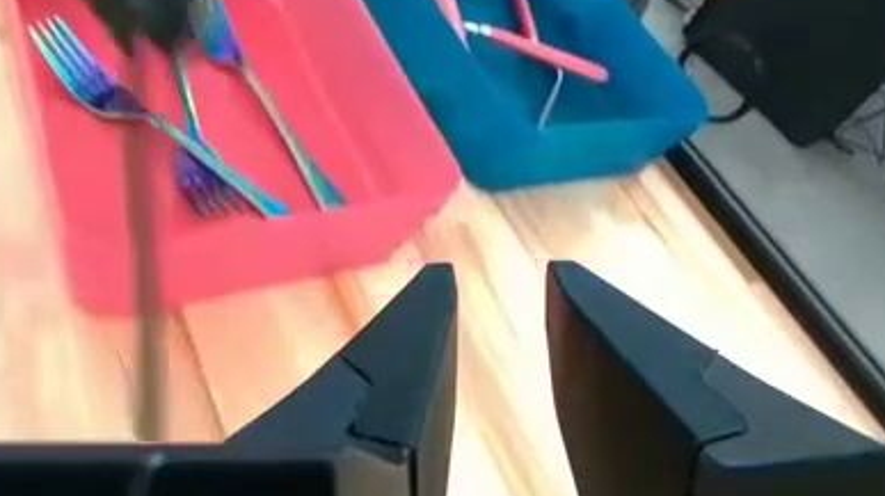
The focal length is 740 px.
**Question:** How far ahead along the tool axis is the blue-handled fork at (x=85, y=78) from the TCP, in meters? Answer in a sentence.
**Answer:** Counting only the direction the gripper points, the blue-handled fork at (x=85, y=78) is ahead of the jaw tips by 0.291 meters.

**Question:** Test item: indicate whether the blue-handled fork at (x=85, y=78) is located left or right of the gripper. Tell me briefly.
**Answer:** The blue-handled fork at (x=85, y=78) lies to the gripper's left.

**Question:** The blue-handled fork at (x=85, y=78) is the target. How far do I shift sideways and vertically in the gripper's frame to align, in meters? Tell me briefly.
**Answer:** Shift 0.201 meters left and 0.042 meters down.

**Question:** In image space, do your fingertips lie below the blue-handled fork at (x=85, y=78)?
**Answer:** Yes.

